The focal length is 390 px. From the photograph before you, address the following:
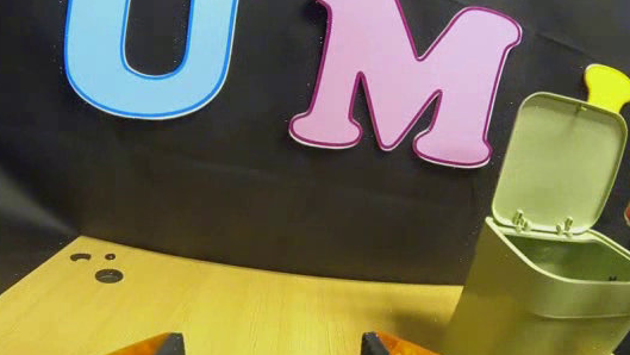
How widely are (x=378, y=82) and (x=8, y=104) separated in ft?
2.119

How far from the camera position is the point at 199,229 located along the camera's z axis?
0.670 metres

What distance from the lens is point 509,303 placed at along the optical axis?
1.171ft

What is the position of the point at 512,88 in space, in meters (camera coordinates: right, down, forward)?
(0.332, -0.163, 0.559)

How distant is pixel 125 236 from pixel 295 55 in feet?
1.684

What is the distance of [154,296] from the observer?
0.582 meters

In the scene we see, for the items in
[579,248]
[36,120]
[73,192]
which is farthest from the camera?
[73,192]

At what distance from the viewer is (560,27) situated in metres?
0.527

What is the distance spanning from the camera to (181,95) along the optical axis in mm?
542

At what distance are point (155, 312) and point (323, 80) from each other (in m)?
0.492

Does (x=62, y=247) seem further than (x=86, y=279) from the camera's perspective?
Yes

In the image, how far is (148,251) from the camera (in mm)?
722

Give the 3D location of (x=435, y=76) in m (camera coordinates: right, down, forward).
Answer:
(0.190, -0.175, 0.556)

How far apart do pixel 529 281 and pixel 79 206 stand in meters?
0.750

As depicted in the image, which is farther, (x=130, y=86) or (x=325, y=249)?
(x=325, y=249)

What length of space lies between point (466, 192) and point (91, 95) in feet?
2.177

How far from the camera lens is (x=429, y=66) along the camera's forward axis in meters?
0.550

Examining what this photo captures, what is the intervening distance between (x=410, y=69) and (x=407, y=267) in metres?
0.407

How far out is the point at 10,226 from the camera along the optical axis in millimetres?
610

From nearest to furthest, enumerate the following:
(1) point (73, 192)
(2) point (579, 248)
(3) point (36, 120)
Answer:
(2) point (579, 248), (3) point (36, 120), (1) point (73, 192)

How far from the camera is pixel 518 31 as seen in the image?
1.736 ft

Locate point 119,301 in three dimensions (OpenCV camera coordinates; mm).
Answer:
(-315, 236, 538)
